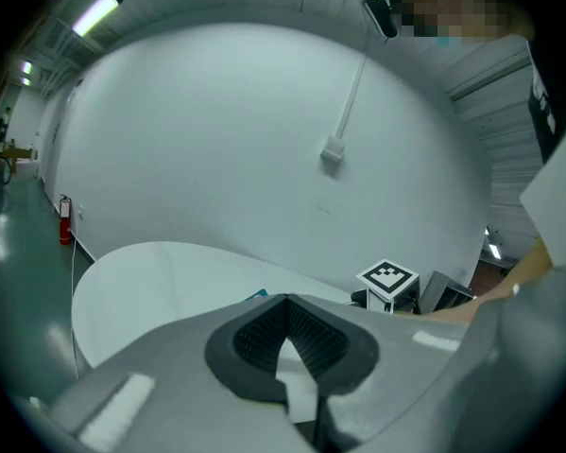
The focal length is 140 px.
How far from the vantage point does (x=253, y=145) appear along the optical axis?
1.853 feet

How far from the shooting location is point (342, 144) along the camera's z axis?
1.755 feet

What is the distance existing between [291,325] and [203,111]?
861 millimetres

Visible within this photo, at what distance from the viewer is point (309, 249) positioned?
636 millimetres

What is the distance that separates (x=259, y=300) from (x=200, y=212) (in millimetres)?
625

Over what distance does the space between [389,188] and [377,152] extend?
19.1 cm

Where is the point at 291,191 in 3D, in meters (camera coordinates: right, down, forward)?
(0.036, -0.150, 0.600)

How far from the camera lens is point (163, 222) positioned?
595mm

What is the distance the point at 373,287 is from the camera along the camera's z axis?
0.154 m

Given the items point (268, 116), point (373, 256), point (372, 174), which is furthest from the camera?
point (373, 256)

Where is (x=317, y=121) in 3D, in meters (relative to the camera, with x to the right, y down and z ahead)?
(0.155, -0.480, 0.556)

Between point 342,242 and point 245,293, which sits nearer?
point 245,293

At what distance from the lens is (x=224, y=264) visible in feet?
1.543

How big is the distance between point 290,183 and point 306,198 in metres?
0.092

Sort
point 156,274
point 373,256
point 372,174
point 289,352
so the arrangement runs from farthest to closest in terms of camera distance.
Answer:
1. point 373,256
2. point 372,174
3. point 156,274
4. point 289,352

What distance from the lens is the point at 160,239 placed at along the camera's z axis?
60.5 cm

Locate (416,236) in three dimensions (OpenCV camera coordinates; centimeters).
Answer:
(77.8, 6.3, 65.4)

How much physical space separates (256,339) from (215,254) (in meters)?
0.502

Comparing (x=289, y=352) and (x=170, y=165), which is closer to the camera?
(x=289, y=352)

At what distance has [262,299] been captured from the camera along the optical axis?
0.098m

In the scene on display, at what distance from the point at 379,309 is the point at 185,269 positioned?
440 millimetres

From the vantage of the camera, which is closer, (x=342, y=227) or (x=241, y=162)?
(x=241, y=162)

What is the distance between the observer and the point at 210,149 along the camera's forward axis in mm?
559
